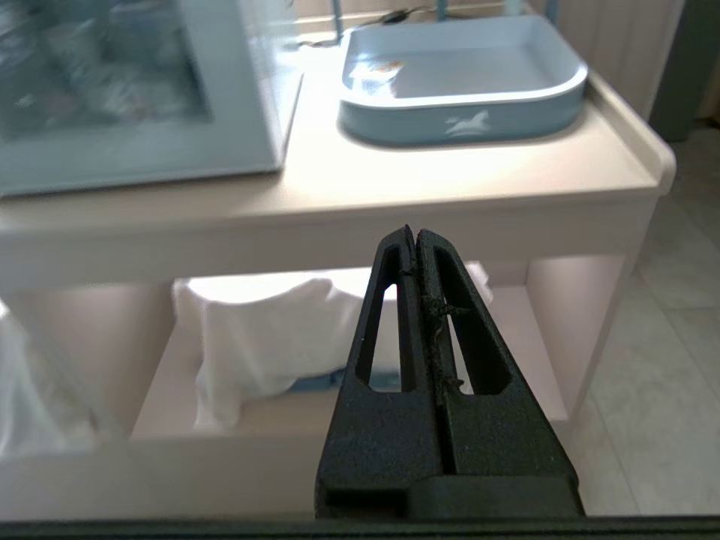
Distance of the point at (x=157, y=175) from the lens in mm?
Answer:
593 millimetres.
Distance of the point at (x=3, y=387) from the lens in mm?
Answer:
907 millimetres.
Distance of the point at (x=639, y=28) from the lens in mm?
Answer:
1036 millimetres.
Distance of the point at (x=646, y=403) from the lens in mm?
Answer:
1283 millimetres.
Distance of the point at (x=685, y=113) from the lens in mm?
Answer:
2145 millimetres.
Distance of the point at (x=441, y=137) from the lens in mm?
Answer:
620 millimetres.
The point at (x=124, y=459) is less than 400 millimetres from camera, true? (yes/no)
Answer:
No.
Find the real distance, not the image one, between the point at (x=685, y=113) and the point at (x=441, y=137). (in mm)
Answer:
2124 millimetres.
